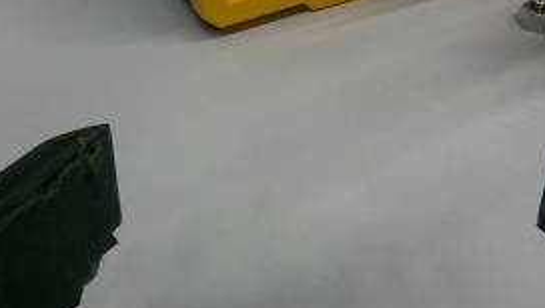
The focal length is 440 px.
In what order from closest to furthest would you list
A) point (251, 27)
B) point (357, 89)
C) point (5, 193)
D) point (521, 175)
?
point (5, 193)
point (521, 175)
point (357, 89)
point (251, 27)

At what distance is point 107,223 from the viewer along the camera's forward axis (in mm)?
88

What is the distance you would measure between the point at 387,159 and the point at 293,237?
0.061 m

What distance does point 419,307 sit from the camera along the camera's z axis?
163 mm

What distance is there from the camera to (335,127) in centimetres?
22.2

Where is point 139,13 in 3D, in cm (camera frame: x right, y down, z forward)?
(-9.1, -9.7, 29.5)

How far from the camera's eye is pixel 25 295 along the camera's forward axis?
0.066 metres

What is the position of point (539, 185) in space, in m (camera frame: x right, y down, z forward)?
(0.123, 0.014, 0.195)

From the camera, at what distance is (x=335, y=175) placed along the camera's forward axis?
0.203 metres

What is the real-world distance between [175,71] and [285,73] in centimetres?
6.4

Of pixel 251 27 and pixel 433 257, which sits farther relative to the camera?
pixel 251 27

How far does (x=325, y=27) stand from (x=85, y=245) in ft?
0.760

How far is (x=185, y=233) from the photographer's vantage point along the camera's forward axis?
0.186 meters

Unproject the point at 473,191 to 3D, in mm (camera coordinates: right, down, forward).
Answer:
(91, 17, 194)

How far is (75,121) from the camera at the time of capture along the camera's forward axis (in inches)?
9.08

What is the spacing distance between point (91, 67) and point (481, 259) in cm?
23.0

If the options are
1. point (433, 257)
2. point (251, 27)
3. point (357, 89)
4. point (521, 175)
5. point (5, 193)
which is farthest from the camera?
point (251, 27)

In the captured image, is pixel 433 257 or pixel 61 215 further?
pixel 433 257

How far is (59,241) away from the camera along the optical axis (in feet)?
0.241

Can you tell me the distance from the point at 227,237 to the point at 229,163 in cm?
3.9

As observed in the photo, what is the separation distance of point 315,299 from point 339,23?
0.185 meters

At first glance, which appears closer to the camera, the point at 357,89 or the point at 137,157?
the point at 137,157

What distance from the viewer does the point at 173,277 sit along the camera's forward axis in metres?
0.174
